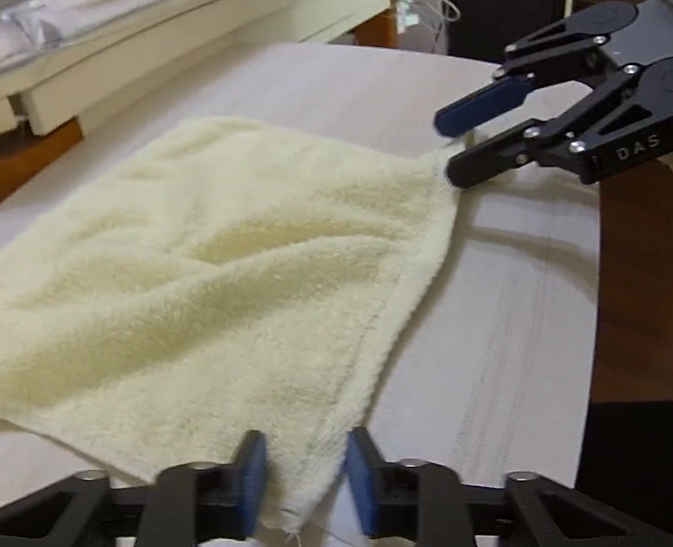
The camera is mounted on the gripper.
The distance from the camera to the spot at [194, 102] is 42 cm.
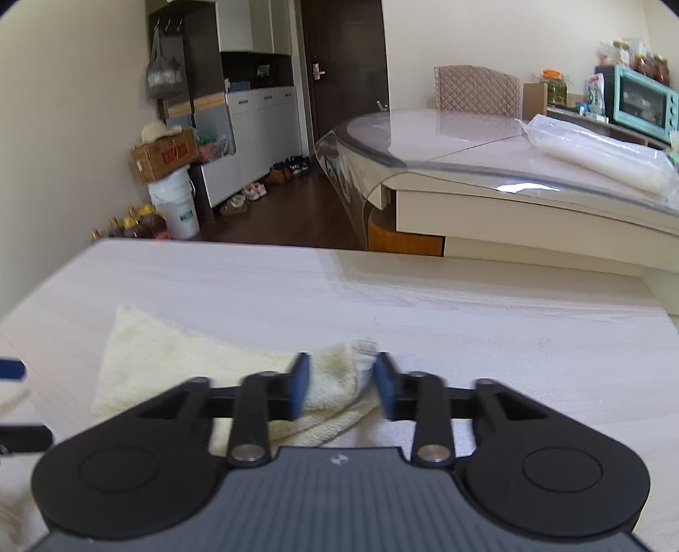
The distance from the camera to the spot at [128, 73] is 133 cm.
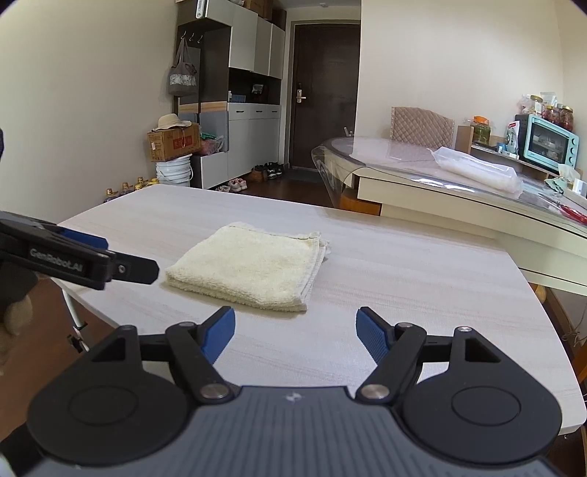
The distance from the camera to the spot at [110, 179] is 163 cm.
